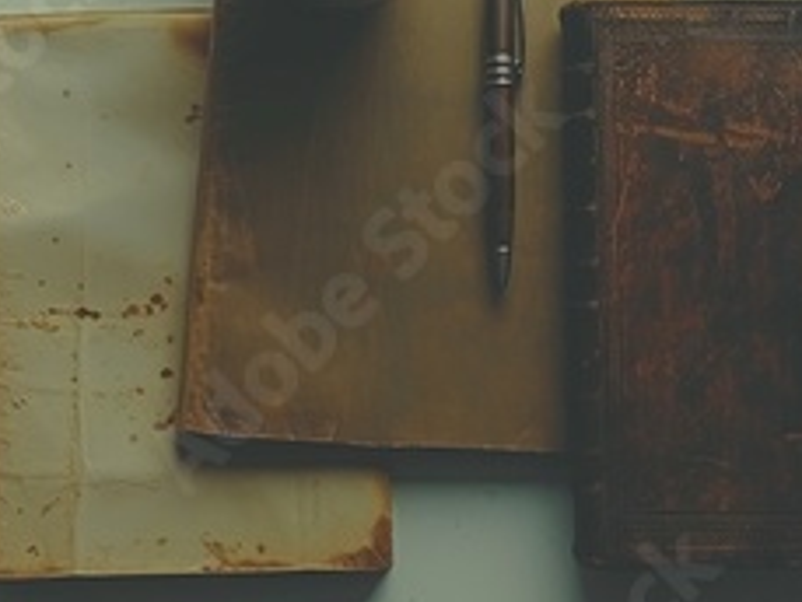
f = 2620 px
Relative to the camera, the tan notebook seen at [401, 187] sits at a depth of 40.3 inches.
The yellowed paper seen at [120, 320] and the tan notebook seen at [401, 187] sit about 4.7 inches from each other.
The distance between the lens and the yellowed paper is 40.1 inches.
